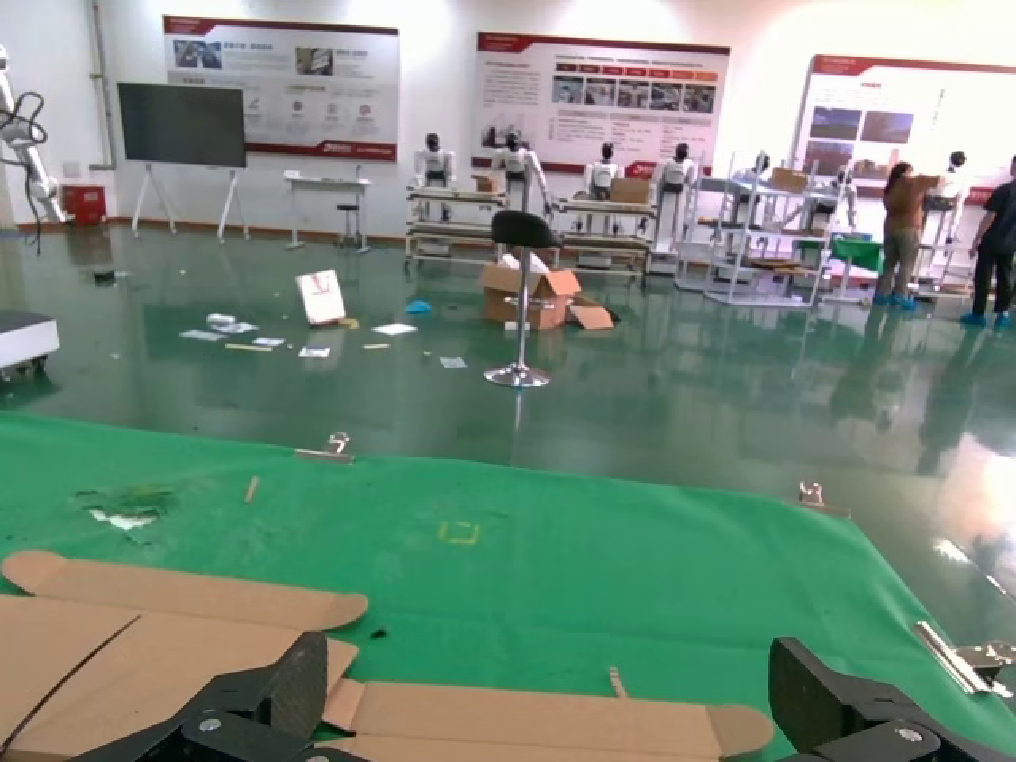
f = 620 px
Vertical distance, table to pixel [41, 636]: 22 millimetres
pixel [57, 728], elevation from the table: 49 millimetres
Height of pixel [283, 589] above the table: 0 millimetres
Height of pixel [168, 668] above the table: 27 millimetres
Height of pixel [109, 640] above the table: 17 millimetres
